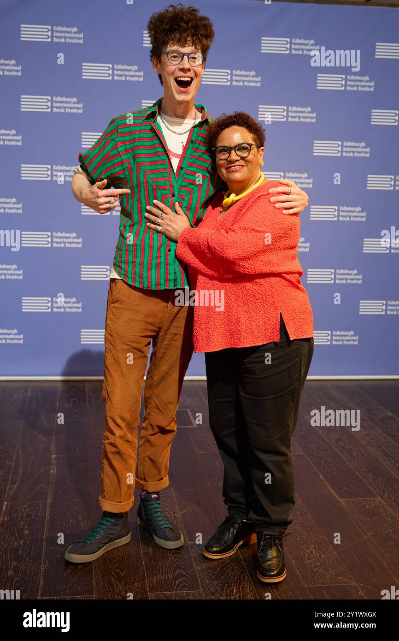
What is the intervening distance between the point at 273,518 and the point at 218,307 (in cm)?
73

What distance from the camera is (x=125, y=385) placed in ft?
7.54

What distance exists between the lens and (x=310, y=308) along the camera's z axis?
2.17 metres

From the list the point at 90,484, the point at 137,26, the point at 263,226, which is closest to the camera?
the point at 263,226

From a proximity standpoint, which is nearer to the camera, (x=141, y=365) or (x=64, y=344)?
(x=141, y=365)

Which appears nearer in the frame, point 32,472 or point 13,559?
point 13,559

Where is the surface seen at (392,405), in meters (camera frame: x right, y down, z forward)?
(1.19, 0.53, 4.12)

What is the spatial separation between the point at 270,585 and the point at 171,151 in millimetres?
1481

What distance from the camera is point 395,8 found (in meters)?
4.35

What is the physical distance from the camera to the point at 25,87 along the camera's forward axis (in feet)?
13.6

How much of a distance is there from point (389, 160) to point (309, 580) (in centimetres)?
312

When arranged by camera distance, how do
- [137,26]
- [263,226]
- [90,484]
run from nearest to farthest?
[263,226], [90,484], [137,26]

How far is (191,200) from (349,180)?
98.2 inches

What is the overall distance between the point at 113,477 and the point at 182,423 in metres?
1.36

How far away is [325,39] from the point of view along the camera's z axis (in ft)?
14.1

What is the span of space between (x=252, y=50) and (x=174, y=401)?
2.77 m

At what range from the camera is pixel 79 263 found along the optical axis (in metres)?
4.34

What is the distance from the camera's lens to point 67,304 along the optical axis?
4.37 m

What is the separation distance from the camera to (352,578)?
227 cm

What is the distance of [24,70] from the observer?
4125mm

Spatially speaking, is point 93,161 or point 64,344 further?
point 64,344

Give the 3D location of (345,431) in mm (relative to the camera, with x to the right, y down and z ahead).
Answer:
(797, 606, 3639)

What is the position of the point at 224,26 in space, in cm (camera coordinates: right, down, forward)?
(16, -185, 421)
